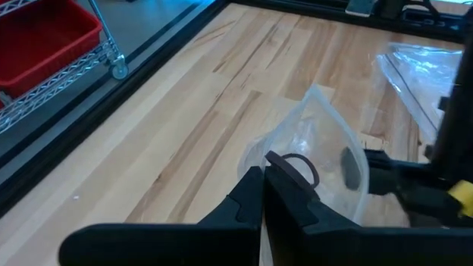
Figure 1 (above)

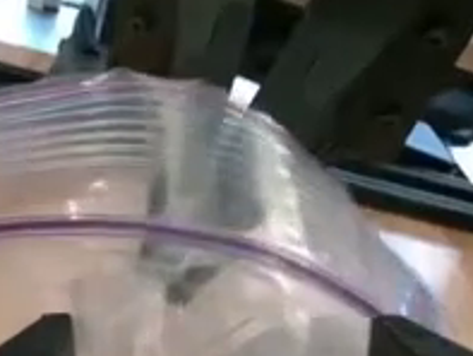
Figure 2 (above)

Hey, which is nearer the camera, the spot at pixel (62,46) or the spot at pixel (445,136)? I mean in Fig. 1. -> The spot at pixel (445,136) is closer to the camera.
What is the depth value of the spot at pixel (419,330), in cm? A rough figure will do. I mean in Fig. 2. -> I'd estimate 10 cm.
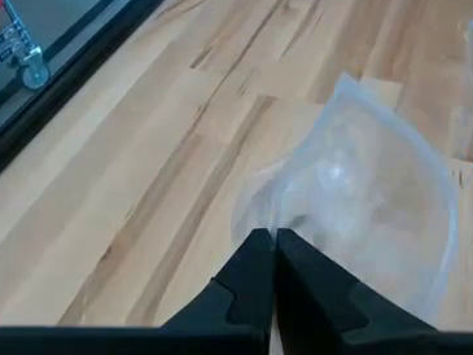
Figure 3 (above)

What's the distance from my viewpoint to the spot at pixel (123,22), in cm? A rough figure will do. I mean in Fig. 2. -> Somewhere near 16 cm.
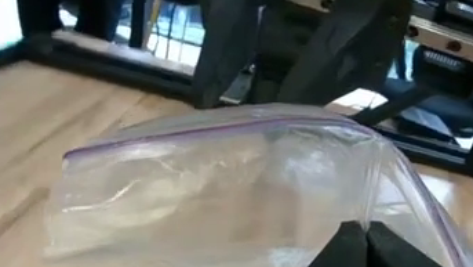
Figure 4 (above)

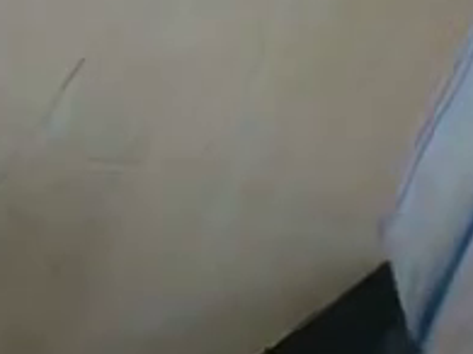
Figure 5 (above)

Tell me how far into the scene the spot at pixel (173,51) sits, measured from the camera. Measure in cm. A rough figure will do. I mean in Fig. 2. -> The depth is 15 cm.
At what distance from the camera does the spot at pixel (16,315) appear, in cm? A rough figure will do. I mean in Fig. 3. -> That's 30 cm.
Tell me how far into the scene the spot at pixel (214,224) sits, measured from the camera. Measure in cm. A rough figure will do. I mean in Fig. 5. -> 11 cm from the camera.
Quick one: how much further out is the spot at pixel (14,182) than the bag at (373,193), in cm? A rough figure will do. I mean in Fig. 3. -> 6 cm farther.
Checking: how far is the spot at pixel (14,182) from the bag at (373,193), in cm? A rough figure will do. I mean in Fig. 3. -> Around 31 cm.
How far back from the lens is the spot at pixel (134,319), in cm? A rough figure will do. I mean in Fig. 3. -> Estimated at 29 cm.
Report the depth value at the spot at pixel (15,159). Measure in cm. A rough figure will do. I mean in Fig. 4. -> Roughly 51 cm.
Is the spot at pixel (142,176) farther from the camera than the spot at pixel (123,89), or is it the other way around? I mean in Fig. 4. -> The more distant is the spot at pixel (123,89).
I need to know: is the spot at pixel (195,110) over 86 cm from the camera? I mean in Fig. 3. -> no
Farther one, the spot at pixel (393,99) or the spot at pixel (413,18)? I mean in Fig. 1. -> Probably the spot at pixel (413,18).
